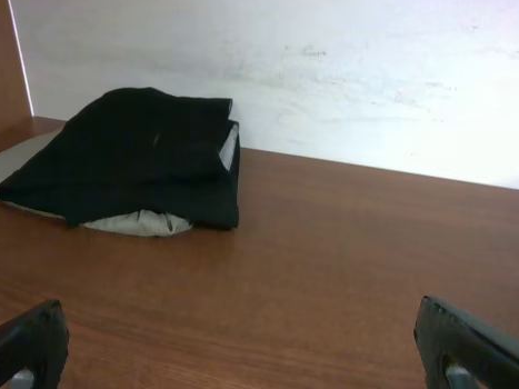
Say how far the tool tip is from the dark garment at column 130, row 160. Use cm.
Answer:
39
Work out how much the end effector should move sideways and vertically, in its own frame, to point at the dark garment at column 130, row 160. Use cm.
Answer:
14 left, 9 down
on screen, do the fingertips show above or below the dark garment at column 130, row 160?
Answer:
below
